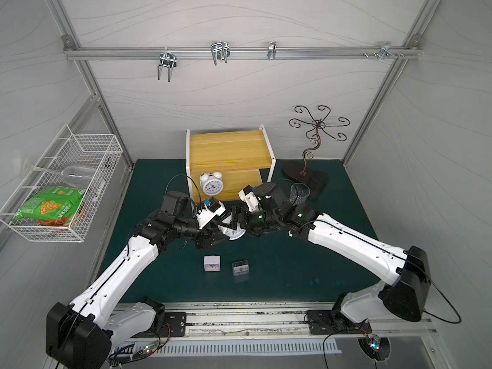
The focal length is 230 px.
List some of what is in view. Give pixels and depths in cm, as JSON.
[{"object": "dark metal jewelry stand", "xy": [316, 181], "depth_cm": 100.6}, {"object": "round black fan", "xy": [378, 348], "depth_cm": 72.6}, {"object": "aluminium base rail", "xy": [309, 320], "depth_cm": 74.6}]
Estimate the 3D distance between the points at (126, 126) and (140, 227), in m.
0.708
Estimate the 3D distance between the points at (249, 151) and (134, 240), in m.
0.482
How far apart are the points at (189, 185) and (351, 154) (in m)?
0.907
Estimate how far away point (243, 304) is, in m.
0.815
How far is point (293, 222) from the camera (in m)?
0.533
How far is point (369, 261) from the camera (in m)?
0.453
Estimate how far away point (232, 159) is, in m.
0.786
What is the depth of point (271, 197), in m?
0.558
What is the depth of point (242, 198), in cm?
71.1
